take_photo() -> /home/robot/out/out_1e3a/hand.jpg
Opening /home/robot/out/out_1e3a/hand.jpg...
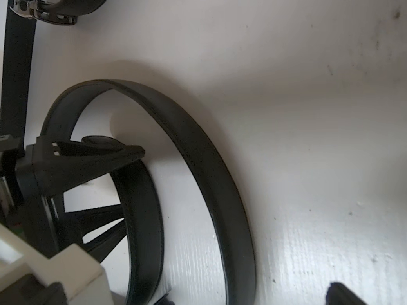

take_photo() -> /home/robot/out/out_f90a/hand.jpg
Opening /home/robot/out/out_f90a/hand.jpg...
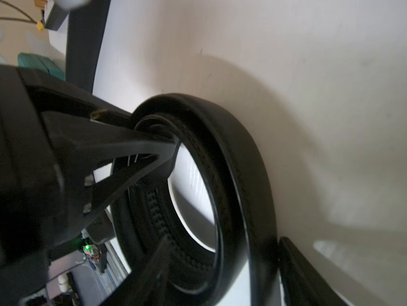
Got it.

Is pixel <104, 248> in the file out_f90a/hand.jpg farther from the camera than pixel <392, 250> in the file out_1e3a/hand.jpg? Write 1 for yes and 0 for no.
1
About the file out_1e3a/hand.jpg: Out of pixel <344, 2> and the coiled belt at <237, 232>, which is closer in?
pixel <344, 2>
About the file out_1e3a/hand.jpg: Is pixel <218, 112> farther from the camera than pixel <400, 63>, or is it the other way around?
pixel <218, 112>
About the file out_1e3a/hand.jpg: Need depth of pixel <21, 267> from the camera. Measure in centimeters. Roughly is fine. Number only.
11
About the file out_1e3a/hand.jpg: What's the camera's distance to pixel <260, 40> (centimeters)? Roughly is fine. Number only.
16
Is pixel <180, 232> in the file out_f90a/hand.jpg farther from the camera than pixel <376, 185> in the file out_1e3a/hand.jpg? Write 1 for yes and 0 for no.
1
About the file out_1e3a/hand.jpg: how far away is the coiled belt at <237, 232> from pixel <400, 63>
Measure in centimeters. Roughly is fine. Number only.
12
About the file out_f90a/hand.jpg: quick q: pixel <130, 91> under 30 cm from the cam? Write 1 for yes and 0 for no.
1
